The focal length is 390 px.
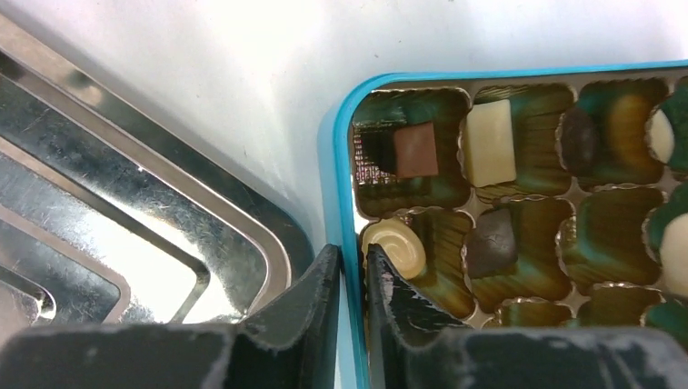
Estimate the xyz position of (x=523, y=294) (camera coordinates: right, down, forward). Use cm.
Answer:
(7.7, 4.3, 16.5)

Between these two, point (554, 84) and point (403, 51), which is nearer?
point (554, 84)

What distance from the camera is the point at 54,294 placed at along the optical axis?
0.541ft

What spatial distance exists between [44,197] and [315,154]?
111mm

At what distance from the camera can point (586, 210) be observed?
162mm

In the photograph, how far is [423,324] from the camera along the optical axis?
75mm

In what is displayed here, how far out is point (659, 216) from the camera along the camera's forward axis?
159 millimetres

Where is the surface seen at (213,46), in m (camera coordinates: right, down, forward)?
(-0.054, -0.061, 0.165)

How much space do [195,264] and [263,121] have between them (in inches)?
2.73

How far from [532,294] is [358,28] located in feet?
0.46

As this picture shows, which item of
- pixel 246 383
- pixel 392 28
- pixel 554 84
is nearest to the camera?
pixel 246 383

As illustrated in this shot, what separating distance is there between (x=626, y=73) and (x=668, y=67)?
0.02 meters

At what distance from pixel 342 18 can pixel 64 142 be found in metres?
0.12

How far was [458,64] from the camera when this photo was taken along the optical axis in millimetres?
184

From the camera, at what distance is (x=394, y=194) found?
163 mm

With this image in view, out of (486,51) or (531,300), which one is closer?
(531,300)

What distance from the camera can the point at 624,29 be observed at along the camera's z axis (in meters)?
0.20

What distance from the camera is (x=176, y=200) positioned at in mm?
169

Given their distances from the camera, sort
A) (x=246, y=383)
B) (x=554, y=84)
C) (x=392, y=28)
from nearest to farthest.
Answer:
(x=246, y=383)
(x=554, y=84)
(x=392, y=28)

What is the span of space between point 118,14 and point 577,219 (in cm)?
20.5

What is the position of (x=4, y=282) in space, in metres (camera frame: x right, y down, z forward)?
(-0.137, 0.036, 0.162)

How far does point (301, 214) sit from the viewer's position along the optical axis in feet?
0.58
